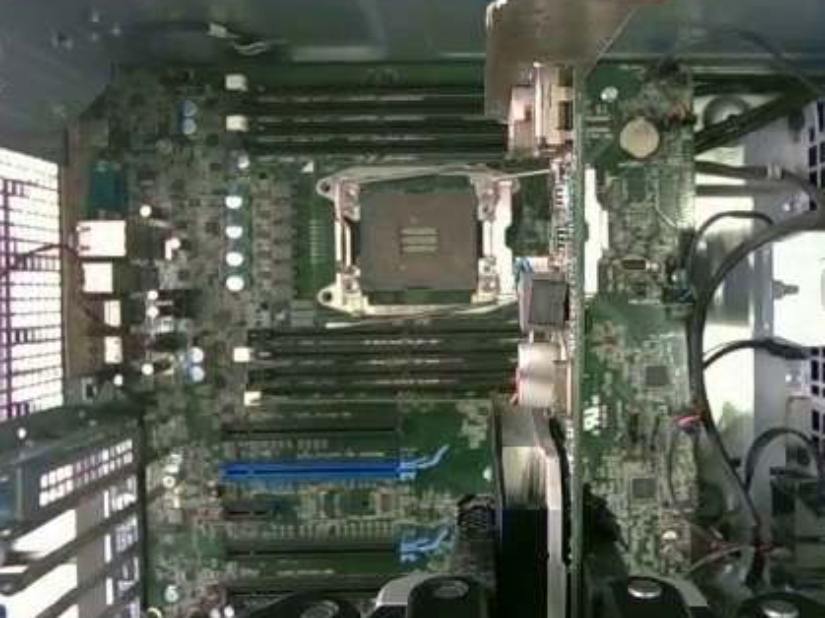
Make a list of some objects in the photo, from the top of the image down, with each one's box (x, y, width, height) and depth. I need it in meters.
- black memory slot: [228, 94, 258, 28], 0.390 m
- black memory slot: [244, 134, 262, 25], 0.393 m
- CPU socket: [317, 165, 201, 150], 0.396 m
- black memory slot: [248, 319, 272, 27], 0.397 m
- black memory slot: [250, 348, 266, 30], 0.396 m
- black memory slot: [252, 374, 262, 29], 0.393 m
- blue expansion slot: [221, 445, 228, 39], 0.393 m
- black memory slot: [224, 535, 174, 22], 0.395 m

